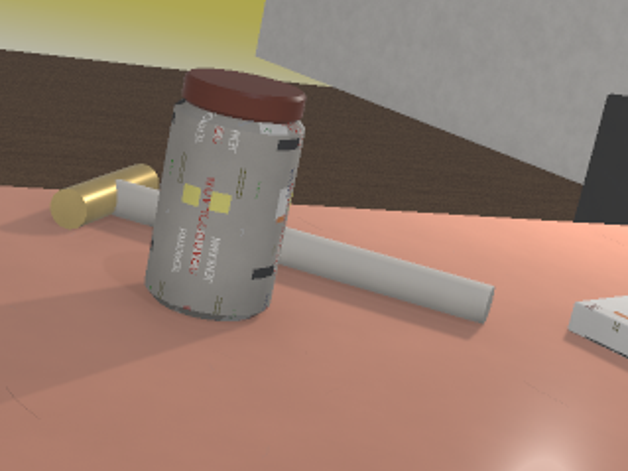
checking depth order, the hammer at (298,247) or the jar at (225,194) nearer the camera?
The jar
Pixel (209,184) is less than 10 inches from camera, true?
No
What's the camera depth reading for pixel (178,233)?
28.0 inches
Depth reading at pixel (591,326)?
32.6 inches
80 inches — is pixel (140,174) closer than that to the camera?
Yes
